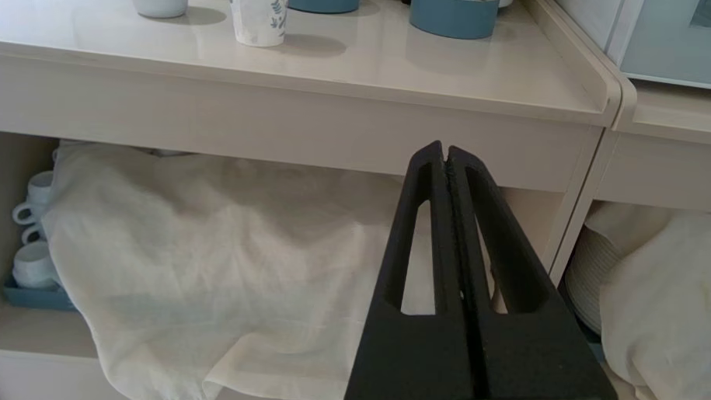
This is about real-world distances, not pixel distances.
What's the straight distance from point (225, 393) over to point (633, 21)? 0.756m
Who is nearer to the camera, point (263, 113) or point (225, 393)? point (263, 113)
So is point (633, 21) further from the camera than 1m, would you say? no
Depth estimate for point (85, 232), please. 0.809m
